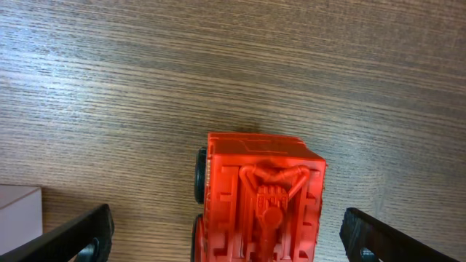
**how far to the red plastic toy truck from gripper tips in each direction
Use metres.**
right: 0.011 m, up: 0.019 m, back: 0.001 m

